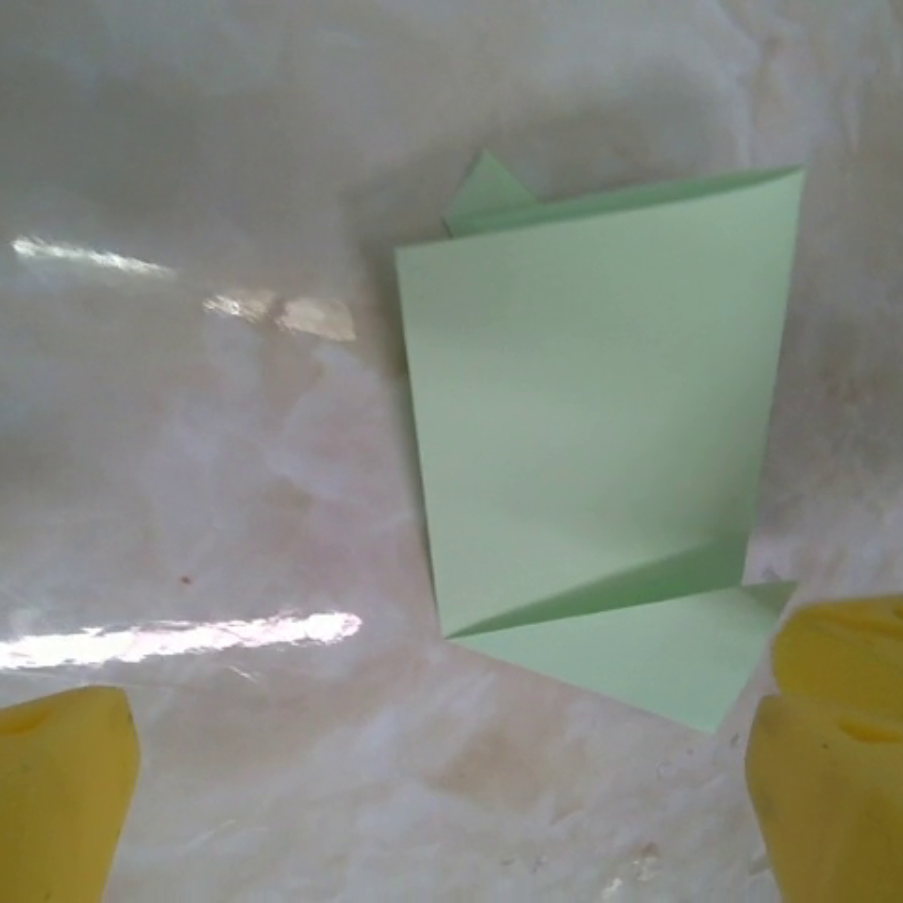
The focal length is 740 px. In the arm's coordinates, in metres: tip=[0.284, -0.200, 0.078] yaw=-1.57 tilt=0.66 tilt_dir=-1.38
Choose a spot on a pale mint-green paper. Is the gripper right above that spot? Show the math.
Pale mint-green paper: pixel (593, 337)
Spot straight below the gripper: (239, 543)
Error right in the image ≈ 0.071 m
Error up in the image ≈ 0.036 m
Image right, in the arm's axes = (cos(yaw), sin(yaw)) = (cos(-1.57), sin(-1.57)) = (0.001, -1.000)
Image up, in the arm's axes = (-sin(yaw), cos(yaw)) = (1.000, 0.001)
Move = error right × image right + error up × image up = 0.071 × (0.001, -1.000) + 0.036 × (1.000, 0.001) = (0.036, -0.071) m
New position = tip + move = (0.284, -0.200) + (0.036, -0.071) = (0.320, -0.271) m
Length of the move = √(0.036² + (-0.071)²) = 0.080 m
Lined up (within 0.02 m)? 0.080 ≥ 0.02, so no
